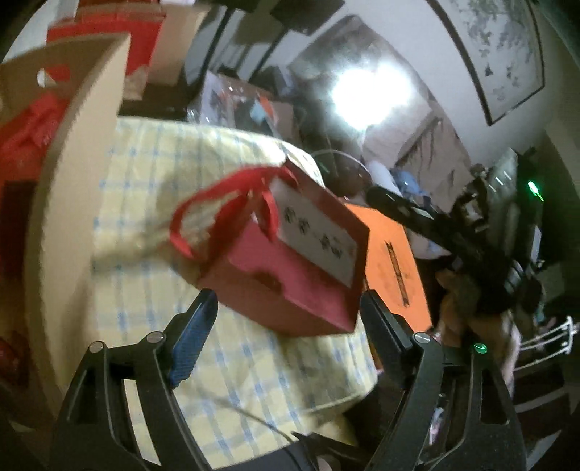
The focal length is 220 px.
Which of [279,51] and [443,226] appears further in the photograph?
[279,51]

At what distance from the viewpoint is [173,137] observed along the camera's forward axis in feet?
0.816

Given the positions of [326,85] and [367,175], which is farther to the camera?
[326,85]

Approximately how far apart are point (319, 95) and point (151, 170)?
0.712 metres

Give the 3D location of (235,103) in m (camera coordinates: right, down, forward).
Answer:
(-0.161, -0.394, 0.585)

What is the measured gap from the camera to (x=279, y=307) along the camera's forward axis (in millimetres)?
167

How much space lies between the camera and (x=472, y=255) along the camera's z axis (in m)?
0.104

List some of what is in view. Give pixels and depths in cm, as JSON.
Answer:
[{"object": "small red gift bag", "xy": [290, 261], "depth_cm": 16.1}]

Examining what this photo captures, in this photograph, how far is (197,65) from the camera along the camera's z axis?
2.392 ft

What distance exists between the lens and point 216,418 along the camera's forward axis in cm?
15.1

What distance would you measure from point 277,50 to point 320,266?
1053mm

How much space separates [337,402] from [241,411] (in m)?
0.132

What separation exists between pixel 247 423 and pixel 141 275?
181mm

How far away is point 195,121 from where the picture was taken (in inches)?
16.38

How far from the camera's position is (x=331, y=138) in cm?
58.3

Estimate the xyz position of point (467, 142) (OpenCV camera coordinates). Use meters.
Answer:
(1.603, -0.817, 1.393)

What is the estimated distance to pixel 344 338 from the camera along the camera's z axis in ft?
0.907

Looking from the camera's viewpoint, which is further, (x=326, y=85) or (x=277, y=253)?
(x=326, y=85)
